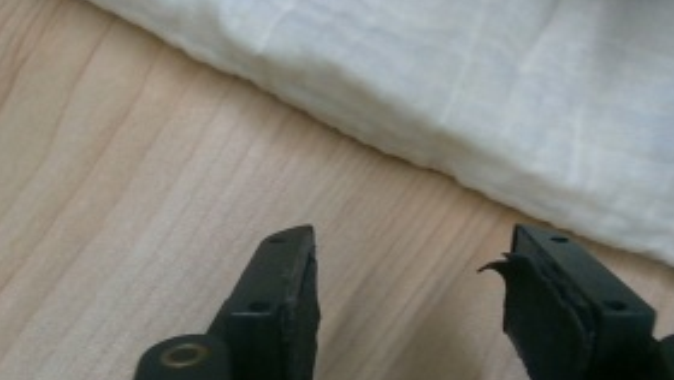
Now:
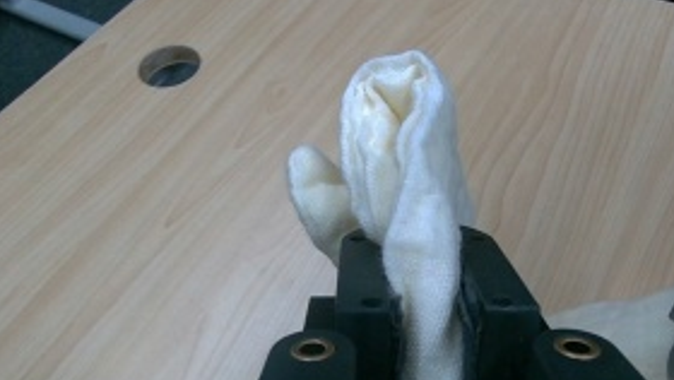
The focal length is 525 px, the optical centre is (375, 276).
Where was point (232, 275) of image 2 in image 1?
out of view
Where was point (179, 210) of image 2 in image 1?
out of view
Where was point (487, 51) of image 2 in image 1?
out of view
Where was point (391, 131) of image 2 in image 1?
moved
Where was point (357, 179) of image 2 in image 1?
moved
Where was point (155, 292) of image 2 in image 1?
out of view
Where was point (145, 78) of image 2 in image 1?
out of view
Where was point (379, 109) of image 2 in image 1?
moved
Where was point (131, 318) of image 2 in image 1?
out of view
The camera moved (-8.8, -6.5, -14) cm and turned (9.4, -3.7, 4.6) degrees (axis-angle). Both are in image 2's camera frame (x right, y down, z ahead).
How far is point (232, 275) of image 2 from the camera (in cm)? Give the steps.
Same point in image 1: out of view, so can't triangulate
Estimated depth: about 31.7 cm
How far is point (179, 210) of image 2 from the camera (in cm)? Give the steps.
Same point in image 1: out of view, so can't triangulate
Estimated depth: about 34.3 cm
